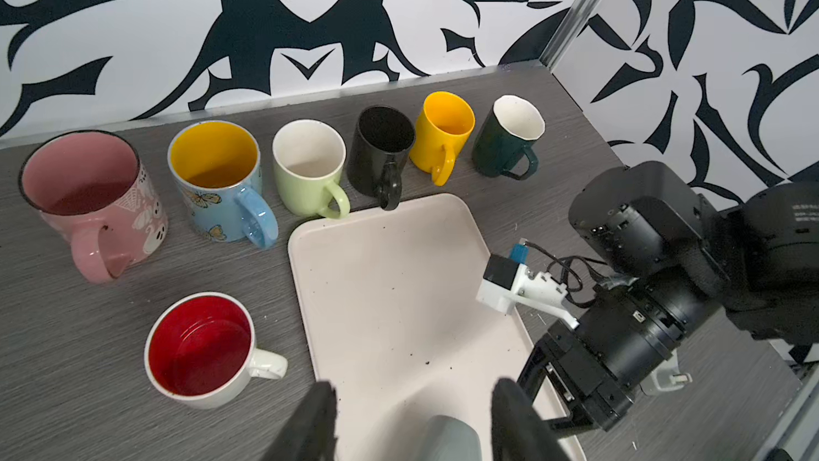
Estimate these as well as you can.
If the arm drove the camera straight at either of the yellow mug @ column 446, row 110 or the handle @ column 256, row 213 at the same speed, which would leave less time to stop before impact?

the handle

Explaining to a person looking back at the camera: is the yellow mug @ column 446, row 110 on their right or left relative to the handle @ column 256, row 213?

left

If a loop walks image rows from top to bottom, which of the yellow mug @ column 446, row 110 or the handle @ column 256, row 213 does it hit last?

the handle

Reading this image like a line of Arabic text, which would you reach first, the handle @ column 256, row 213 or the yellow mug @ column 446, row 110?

the yellow mug

